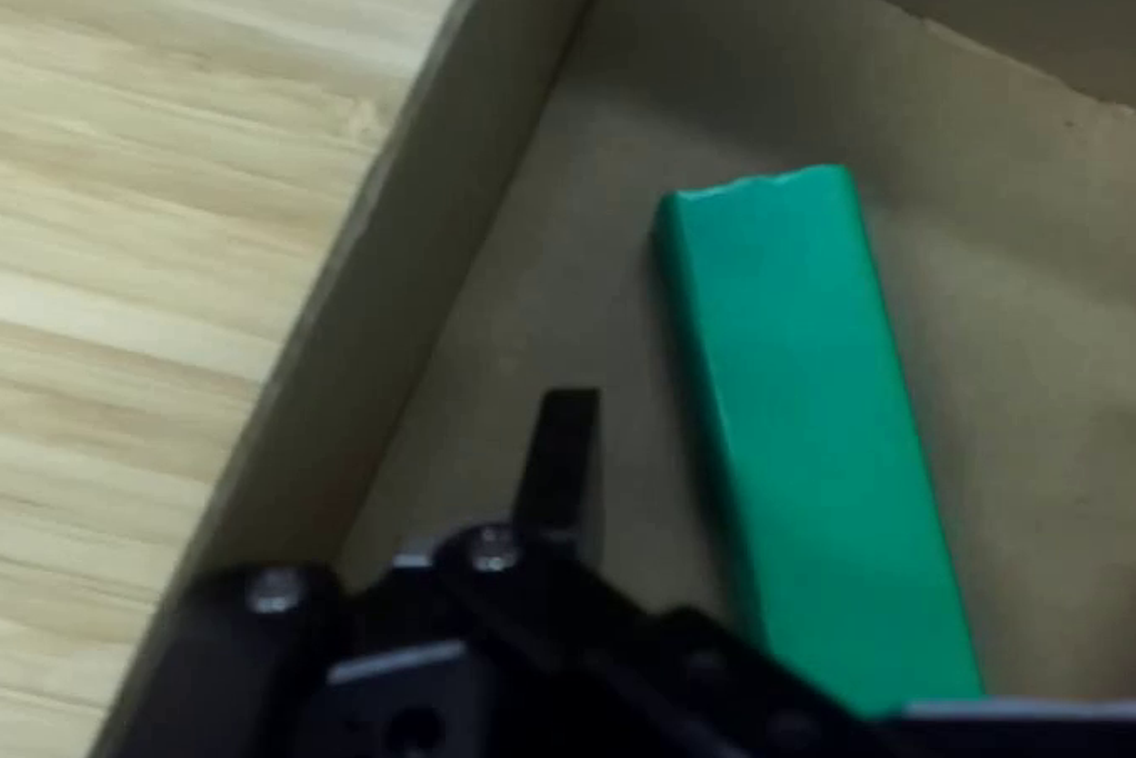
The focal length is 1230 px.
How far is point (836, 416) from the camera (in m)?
0.17
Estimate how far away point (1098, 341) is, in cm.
19.4
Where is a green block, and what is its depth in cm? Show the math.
Location: (843, 577)
Edge pixels: (712, 473), (913, 422)
Apparent span = √((913 − 712)² + (473 − 422)²) = 207 px
Actual span ≈ 2.9 cm
Depth = focal length × actual span ÷ apparent span = 1230 × 2.9 ÷ 207 = 17.2 cm
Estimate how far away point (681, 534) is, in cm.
17.7
